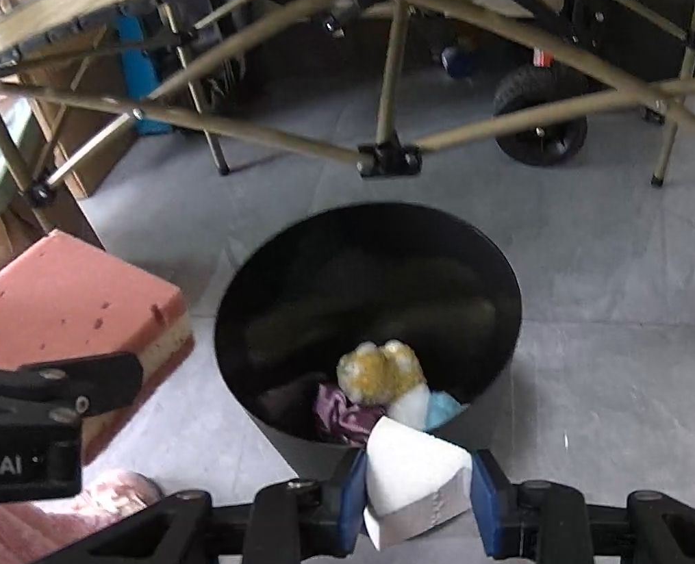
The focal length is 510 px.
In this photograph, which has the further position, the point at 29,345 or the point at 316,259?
the point at 316,259

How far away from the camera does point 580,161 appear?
862mm

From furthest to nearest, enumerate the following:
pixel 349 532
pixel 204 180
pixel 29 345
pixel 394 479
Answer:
pixel 204 180 → pixel 29 345 → pixel 394 479 → pixel 349 532

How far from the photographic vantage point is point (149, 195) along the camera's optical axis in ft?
3.269

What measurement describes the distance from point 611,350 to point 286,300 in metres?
0.424

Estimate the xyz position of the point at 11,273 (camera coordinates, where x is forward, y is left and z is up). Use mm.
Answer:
(196, 154, 9)

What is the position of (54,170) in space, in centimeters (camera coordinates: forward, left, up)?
(53.8, 36.0, 14.3)

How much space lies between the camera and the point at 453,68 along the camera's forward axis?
1112 mm

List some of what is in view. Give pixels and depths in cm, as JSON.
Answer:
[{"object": "folded white paper tissue", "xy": [415, 491], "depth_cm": 12.9}, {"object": "bin", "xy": [365, 327], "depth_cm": 55.2}, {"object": "yellow-and-white crumpled wad", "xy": [381, 372], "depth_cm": 49.1}, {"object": "purple scrap", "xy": [342, 418], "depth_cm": 51.6}]

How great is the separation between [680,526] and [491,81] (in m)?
1.193

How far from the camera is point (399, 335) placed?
0.551 m

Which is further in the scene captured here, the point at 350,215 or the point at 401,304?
the point at 401,304

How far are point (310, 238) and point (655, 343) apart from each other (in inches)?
18.93

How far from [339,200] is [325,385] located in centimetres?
40.3

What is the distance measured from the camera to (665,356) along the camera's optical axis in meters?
0.571

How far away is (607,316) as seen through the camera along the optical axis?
0.630 metres

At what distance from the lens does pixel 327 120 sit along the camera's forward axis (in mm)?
1066

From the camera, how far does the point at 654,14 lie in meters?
0.560
